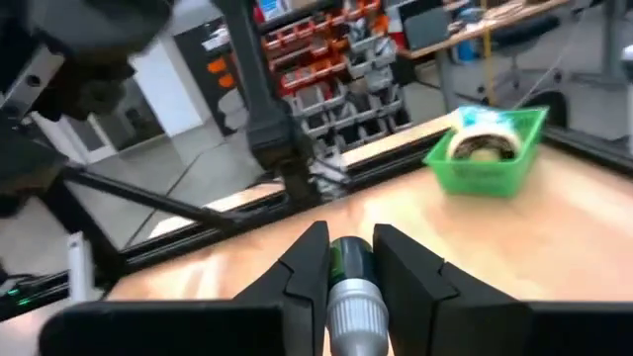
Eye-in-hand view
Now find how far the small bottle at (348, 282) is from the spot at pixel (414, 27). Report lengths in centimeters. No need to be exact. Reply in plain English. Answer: I get 205 cm.
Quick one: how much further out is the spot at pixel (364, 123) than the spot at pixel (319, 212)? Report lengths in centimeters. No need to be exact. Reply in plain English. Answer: That's about 161 cm.
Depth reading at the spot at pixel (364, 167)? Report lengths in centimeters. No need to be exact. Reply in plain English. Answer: About 57 cm from the camera.
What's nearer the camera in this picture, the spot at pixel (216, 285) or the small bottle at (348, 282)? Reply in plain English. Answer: I'd say the small bottle at (348, 282).
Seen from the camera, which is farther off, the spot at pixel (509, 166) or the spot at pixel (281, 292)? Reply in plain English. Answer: The farther one is the spot at pixel (509, 166).
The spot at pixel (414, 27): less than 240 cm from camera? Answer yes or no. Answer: Yes.
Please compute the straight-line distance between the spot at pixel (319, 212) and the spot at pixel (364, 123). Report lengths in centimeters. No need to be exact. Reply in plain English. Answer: They're about 169 cm apart.
